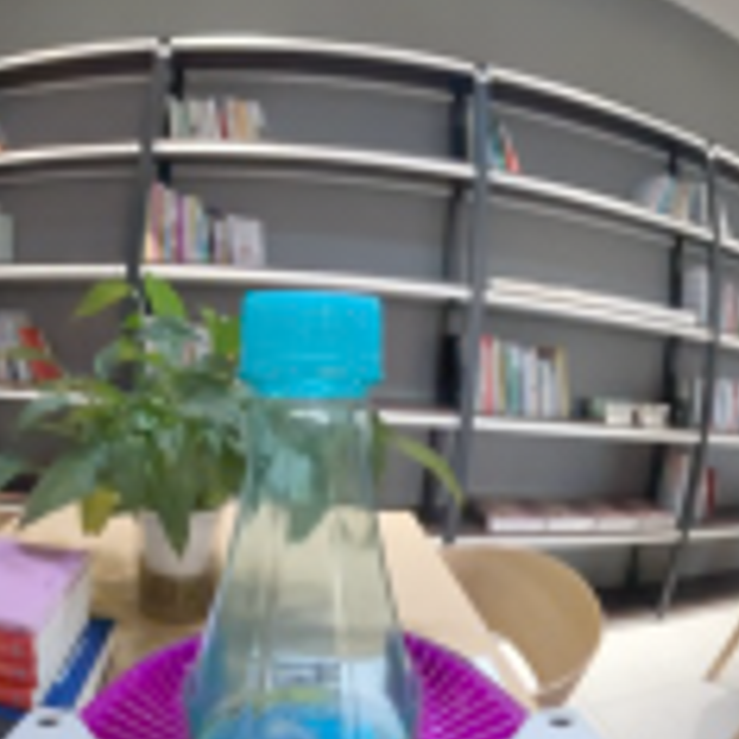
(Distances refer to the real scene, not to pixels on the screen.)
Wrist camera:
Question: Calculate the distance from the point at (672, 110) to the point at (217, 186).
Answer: 2.22m

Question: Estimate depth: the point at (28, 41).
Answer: 1.76m

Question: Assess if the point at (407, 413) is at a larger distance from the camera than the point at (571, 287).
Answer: No

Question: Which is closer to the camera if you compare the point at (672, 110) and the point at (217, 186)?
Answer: The point at (217, 186)

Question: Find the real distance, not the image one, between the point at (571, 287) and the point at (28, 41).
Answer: 2.57m

